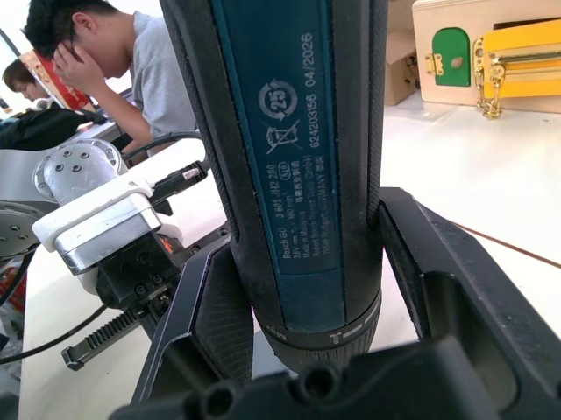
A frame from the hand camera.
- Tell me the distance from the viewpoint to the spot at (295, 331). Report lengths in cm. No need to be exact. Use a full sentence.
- From the lens, the spot at (295, 331) is about 8cm away.
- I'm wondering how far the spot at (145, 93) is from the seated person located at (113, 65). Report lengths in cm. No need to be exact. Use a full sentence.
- The estimated distance from the spot at (145, 93) to the seated person located at (113, 65) is 11cm.
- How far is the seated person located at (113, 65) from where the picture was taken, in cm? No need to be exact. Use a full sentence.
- From the lens, the seated person located at (113, 65) is about 88cm away.
